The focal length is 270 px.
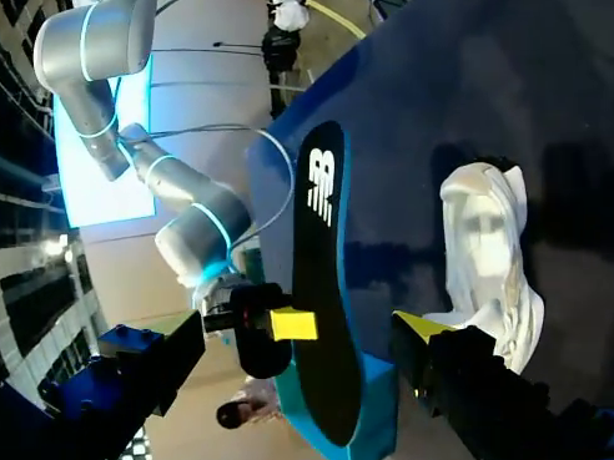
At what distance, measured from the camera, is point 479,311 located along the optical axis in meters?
0.170

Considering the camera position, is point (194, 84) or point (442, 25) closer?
point (442, 25)

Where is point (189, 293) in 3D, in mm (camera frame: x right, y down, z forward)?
(-1032, 572, 2118)

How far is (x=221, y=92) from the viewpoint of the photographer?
1.987 metres

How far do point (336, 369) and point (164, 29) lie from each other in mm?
2674

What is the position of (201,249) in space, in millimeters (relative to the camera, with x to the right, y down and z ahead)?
(-166, 33, 393)

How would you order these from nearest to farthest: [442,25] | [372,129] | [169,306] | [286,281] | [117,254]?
[442,25] < [372,129] < [286,281] < [117,254] < [169,306]

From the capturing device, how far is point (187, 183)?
0.454m

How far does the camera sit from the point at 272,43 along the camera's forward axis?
6.157ft

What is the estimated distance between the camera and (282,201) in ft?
2.620

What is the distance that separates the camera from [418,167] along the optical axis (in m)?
0.375

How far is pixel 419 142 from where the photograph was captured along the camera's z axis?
0.362m

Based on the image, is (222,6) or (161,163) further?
(222,6)

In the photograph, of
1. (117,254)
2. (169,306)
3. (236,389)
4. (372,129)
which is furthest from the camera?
(236,389)

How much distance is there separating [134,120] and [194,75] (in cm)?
92.8

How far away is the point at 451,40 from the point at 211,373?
294.0 cm

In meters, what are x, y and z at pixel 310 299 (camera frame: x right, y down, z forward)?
(0.002, 0.052, 0.193)

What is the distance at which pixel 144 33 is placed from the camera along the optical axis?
0.221 meters

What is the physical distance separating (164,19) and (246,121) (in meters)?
1.341

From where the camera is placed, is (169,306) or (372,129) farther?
(169,306)

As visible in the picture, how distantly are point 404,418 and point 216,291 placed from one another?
0.489 metres

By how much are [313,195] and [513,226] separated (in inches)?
7.59

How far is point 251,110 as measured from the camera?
7.088 ft
